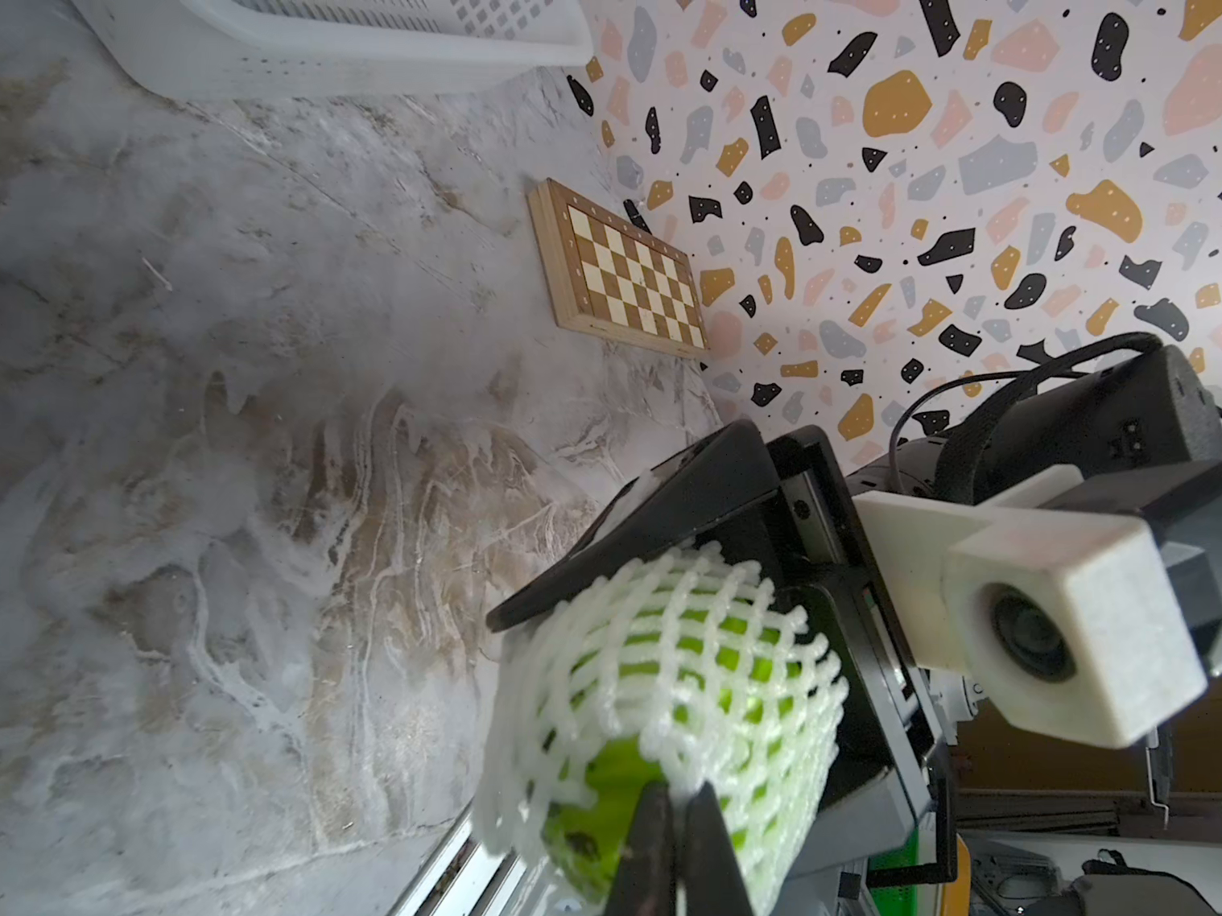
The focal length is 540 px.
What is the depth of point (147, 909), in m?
0.213
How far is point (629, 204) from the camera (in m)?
0.684
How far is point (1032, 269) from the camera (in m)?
0.583
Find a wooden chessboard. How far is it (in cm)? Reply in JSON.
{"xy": [622, 279], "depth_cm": 54.4}
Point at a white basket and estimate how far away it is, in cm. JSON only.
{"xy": [198, 48], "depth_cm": 23.9}
